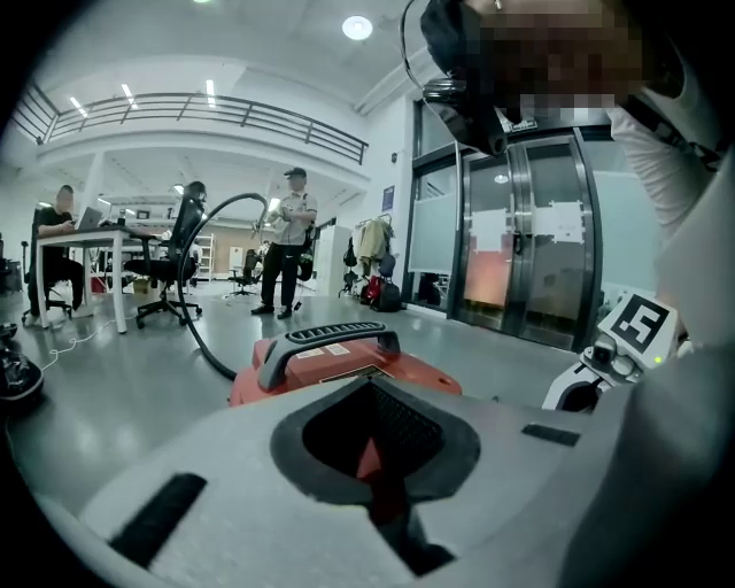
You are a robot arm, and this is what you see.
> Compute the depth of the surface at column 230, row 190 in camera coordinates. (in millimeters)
3421 mm
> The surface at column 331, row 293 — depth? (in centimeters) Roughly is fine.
389 cm
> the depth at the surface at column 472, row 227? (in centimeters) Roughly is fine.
207 cm
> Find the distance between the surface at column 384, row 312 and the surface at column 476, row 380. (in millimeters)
1711 mm
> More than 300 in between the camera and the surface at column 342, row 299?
no
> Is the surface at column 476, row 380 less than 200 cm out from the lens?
yes
